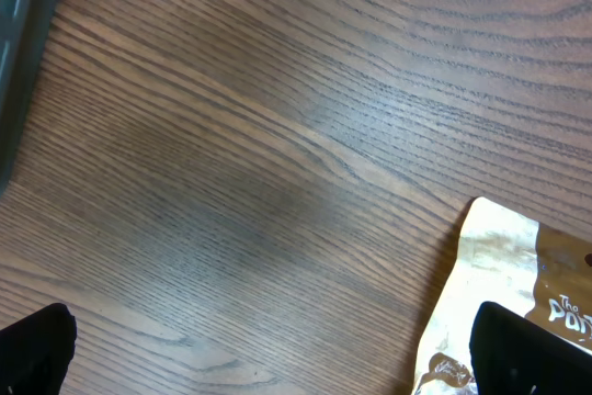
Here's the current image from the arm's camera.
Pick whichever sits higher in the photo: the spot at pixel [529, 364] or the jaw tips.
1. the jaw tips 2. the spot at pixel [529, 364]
1.

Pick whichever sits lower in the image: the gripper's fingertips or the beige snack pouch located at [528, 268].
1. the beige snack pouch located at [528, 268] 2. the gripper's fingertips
2.

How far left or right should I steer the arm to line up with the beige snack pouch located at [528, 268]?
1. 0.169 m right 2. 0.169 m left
1.

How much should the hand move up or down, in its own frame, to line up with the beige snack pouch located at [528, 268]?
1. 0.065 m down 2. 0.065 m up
1.

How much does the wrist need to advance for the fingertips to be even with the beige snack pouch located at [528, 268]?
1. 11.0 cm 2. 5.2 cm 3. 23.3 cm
1.

